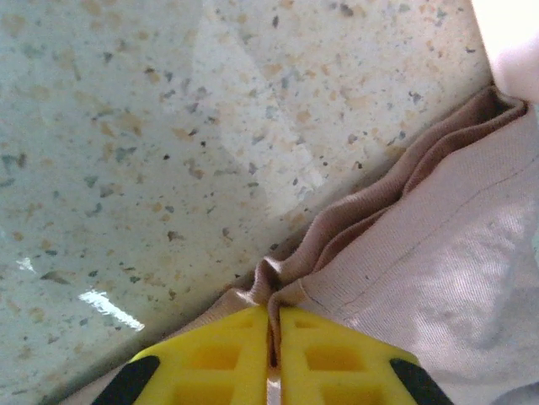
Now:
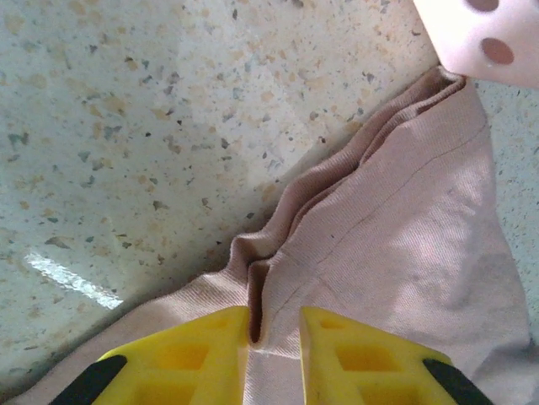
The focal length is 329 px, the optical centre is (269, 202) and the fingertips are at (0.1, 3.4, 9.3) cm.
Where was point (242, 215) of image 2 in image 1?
[265, 246]
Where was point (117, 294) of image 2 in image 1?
[121, 332]
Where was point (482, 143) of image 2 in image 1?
[532, 174]
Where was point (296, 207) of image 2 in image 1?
[328, 238]
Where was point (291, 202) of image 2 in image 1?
[322, 232]
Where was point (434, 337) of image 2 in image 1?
[460, 376]
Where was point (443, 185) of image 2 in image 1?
[485, 218]
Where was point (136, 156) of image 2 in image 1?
[152, 181]
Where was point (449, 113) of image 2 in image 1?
[506, 140]
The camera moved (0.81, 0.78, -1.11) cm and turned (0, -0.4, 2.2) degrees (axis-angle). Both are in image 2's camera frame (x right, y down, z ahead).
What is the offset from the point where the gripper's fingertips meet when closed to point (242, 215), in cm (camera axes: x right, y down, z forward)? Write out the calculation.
Match in image 1: (265, 246)
Lens distortion: small
Without the rotation = (265, 246) rotated by (0, 0.4, -2.2) degrees = (269, 246)
Disparity in y = 246 - 215 = 31 px
Pixels from centre = 246 - 202 = 44 px
Depth = (focal length × move down - pixels from centre × move ahead) / disparity = (329 × 0.78 - 44 × (-1.11)) / 31 = (256.62 - (-48.84)) / 31 = 305.46 / 31 = 9.9 cm
Right of the camera = (x - centre x) × depth / focal length = (242 - 269) × 9.9 / 329 = -0.8 cm
Down from the camera = (y - centre y) × depth / focal length = (215 - 202) × 9.9 / 329 = 0.4 cm
Offset = (right, down, depth) - fingertips = (-0.8, 0.4, 9.9) - (0.1, 3.4, 9.3) = (-0.9, -3.0, 0.6) cm
Would closing now pinch that exact spot? no
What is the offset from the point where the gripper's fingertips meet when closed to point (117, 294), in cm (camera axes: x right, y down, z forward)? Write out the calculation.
Match in image 1: (121, 332)
Lens distortion: small
Without the rotation = (121, 332) rotated by (0, 0.4, -2.2) degrees = (129, 337)
Disparity in y = 337 - 294 = 43 px
Pixels from centre = 337 - 202 = 135 px
Depth = (focal length × move down - pixels from centre × move ahead) / disparity = (329 × 0.78 - 135 × (-1.11)) / 43 = (256.62 - (-149.85)) / 43 = 406.47 / 43 = 9.5 cm
Right of the camera = (x - centre x) × depth / focal length = (117 - 269) × 9.5 / 329 = -4.4 cm
Down from the camera = (y - centre y) × depth / focal length = (294 - 202) × 9.5 / 329 = 2.7 cm
Offset = (right, down, depth) - fingertips = (-4.4, 2.7, 9.5) - (0.1, 3.4, 9.3) = (-4.5, -0.7, 0.2) cm
Would closing now pinch that exact spot? maybe
